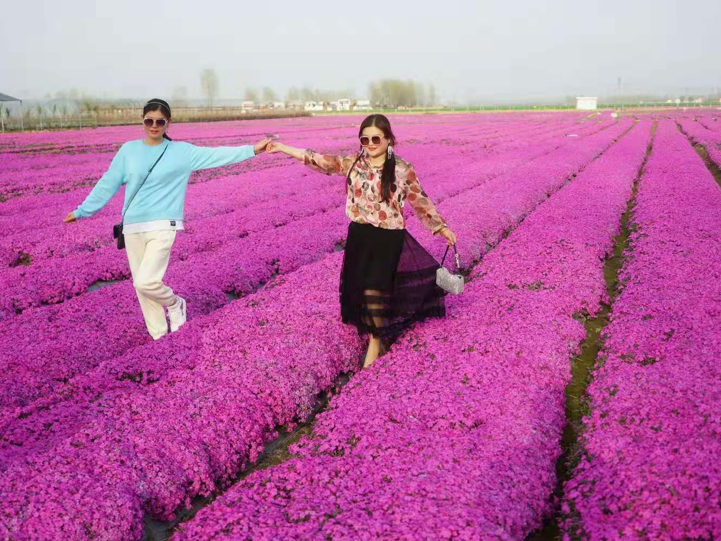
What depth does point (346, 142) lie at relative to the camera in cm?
4455

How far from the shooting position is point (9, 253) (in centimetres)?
1319

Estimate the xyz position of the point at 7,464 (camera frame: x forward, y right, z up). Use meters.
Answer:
(4.75, -2.67, -1.47)

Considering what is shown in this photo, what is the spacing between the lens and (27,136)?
5526 centimetres

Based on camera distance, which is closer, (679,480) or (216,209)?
(679,480)

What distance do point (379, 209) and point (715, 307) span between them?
435 cm

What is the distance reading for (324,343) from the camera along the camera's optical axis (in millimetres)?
7355

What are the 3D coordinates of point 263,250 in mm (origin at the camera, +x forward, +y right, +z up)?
(12700, -1940, 406)

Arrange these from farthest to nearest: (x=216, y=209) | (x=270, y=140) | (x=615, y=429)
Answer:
(x=216, y=209) > (x=270, y=140) > (x=615, y=429)

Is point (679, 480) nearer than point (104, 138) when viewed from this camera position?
Yes

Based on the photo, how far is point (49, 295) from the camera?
10.2 m

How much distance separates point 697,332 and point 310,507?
486 centimetres

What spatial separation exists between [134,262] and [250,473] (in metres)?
3.05

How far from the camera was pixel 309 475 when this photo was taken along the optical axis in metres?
4.79

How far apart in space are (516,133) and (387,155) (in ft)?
168

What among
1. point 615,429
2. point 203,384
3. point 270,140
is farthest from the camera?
point 270,140

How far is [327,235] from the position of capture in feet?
46.7

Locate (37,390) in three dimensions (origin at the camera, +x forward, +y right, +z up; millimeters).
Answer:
(6633, -3411, -1269)

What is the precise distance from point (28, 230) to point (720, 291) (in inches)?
584

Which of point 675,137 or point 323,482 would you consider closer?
point 323,482

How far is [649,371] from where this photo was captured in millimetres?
6026

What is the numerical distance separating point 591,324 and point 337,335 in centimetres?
360

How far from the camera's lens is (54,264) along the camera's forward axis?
38.9ft
